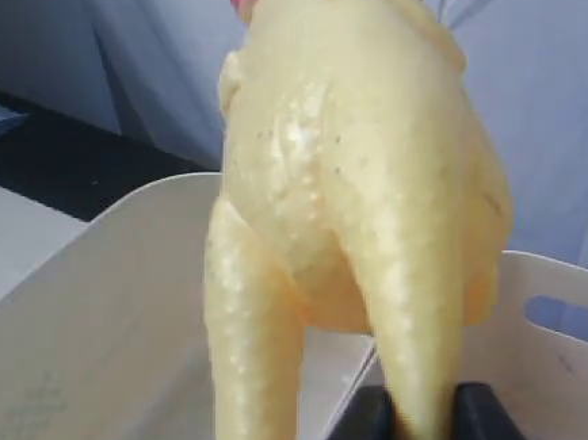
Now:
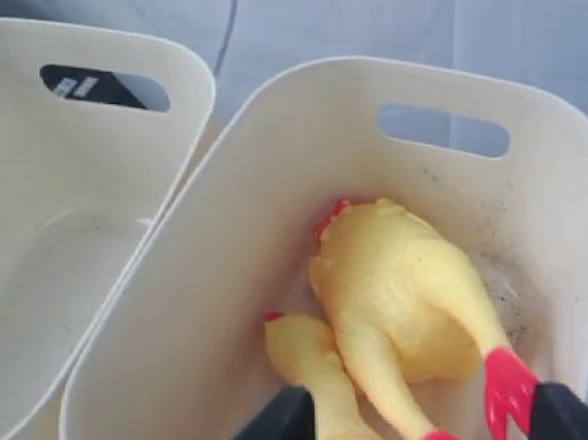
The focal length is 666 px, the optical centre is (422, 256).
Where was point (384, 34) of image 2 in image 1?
[519, 220]
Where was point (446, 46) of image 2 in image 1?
[577, 239]
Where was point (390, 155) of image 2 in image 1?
[530, 339]
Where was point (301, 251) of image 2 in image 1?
hidden
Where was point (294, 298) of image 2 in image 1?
out of view
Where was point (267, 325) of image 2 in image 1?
out of view
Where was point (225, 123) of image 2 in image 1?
hidden
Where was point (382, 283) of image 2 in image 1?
out of view
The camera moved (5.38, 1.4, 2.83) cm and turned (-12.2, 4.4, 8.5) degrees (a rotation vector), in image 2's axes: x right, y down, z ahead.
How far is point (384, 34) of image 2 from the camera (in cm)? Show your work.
Match in image 1: (519, 220)
Lens distortion: small
Corrected for the turn = (519, 220) rotated by (12.2, -4.4, -8.5) degrees = (453, 64)
Parallax in x = 453 - 384 = 69 px
Pixels from centre = 453 - 422 = 31 px
Depth = (focal length * move right - pixels from centre * move ahead) / parallax = (666 * 5.38 - 31 * 2.83) / 69 = (3583.08 - 87.73) / 69 = 3495.35 / 69 = 50.7 cm
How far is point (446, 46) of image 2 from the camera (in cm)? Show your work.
Match in image 1: (577, 239)
Lens distortion: small
Corrected for the turn = (577, 239) rotated by (12.2, -4.4, -8.5) degrees = (513, 76)
Parallax in x = 513 - 446 = 67 px
Pixels from centre = 513 - 422 = 91 px
Depth = (focal length * move right - pixels from centre * move ahead) / parallax = (666 * 5.38 - 91 * 2.83) / 67 = (3583.08 - 257.53) / 67 = 3325.55 / 67 = 49.6 cm
